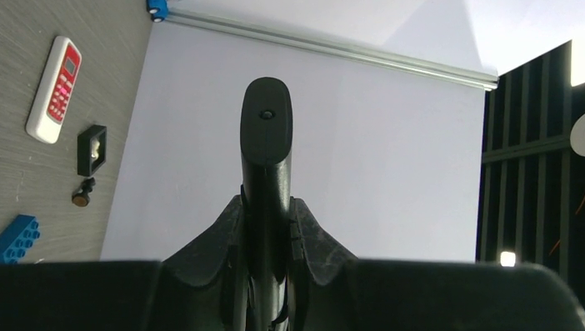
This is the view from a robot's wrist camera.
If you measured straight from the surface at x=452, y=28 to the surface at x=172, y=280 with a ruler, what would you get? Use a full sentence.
A straight line from the surface at x=452, y=28 to the surface at x=172, y=280 would be 934 mm long.

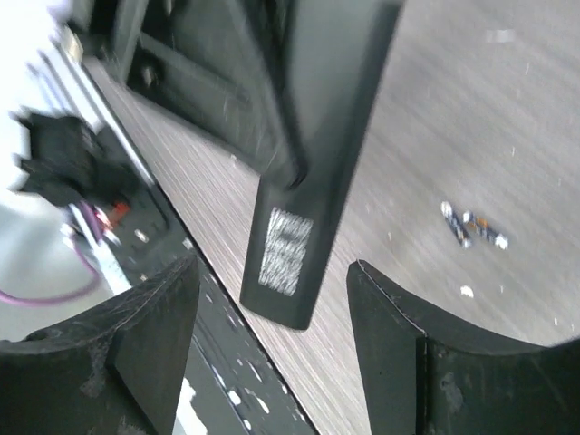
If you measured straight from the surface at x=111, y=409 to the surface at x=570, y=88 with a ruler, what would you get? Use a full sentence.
A straight line from the surface at x=111, y=409 to the surface at x=570, y=88 would be 418 mm long.

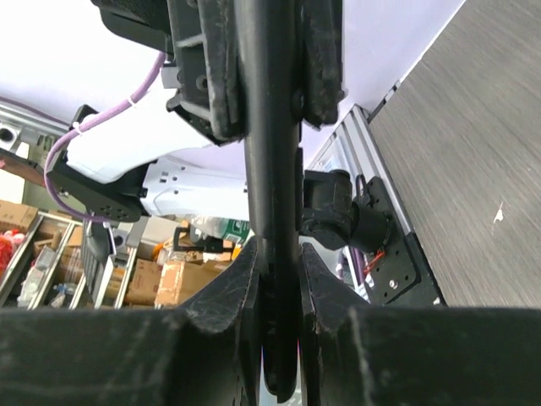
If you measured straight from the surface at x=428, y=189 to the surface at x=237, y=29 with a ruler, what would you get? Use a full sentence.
A straight line from the surface at x=428, y=189 to the surface at x=237, y=29 would be 451 mm long.

